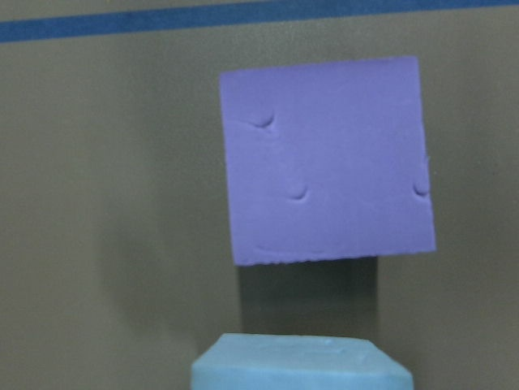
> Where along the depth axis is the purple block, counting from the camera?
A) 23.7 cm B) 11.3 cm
B)
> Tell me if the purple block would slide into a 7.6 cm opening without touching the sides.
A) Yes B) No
A)
